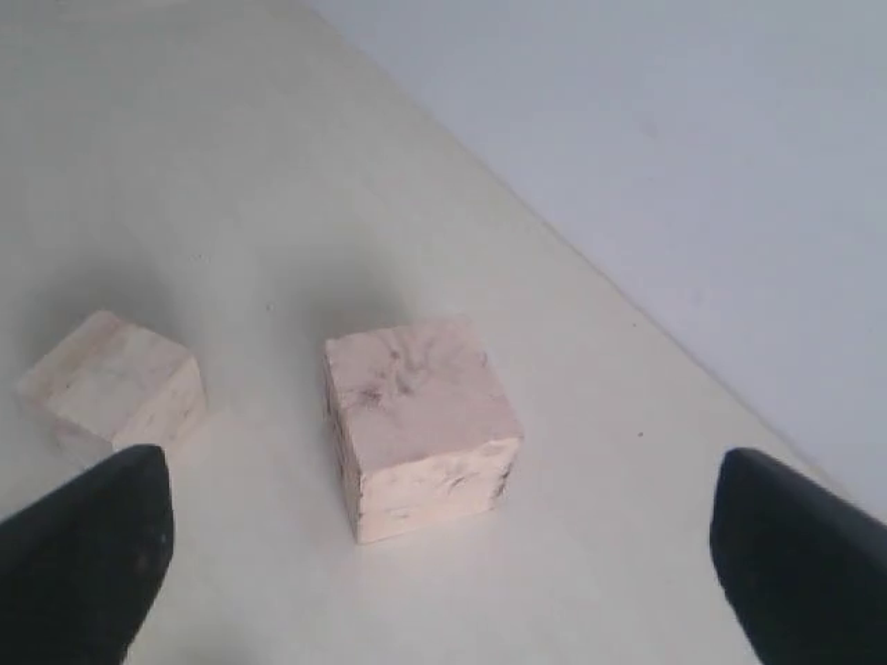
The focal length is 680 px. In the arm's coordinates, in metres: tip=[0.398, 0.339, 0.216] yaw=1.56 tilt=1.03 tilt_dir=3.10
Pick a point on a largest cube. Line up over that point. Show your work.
Largest cube: at (417, 403)
Where the gripper would land: below the image
Gap right in the image ≈ 0.001 m
Gap up in the image ≈ 0.114 m
Image right, in the arm's axes = (cos(yaw), sin(yaw)) = (cos(1.56), sin(1.56)) = (0.011, 1.000)
Image up, in the arm's axes = (-sin(yaw), cos(yaw)) = (-1.000, 0.011)
Move = gap right * image right + gap up * image up = 0.001 * (0.011, 1.000) + 0.114 * (-1.000, 0.011) = (-0.114, 0.002) m
Target = tip + move = (0.398, 0.339) + (-0.114, 0.002) = (0.284, 0.341) m
Length of the move = sqrt((-0.114)^2 + 0.002^2) = 0.114 m
Already lined up (within 0.02 m)? 0.114 >= 0.02, so no
